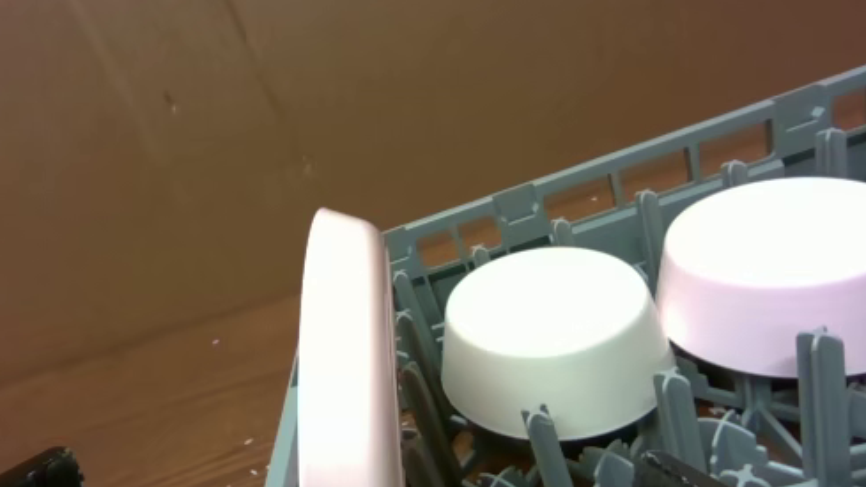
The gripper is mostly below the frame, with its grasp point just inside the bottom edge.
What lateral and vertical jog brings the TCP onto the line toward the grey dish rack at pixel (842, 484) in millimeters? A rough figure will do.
right: 196 millimetres / down: 103 millimetres
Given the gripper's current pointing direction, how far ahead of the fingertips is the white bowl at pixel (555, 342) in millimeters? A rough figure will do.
147 millimetres
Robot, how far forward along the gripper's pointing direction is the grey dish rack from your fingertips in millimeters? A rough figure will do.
103 millimetres
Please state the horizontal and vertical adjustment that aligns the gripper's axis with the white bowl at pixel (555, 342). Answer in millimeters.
right: 88 millimetres / down: 64 millimetres
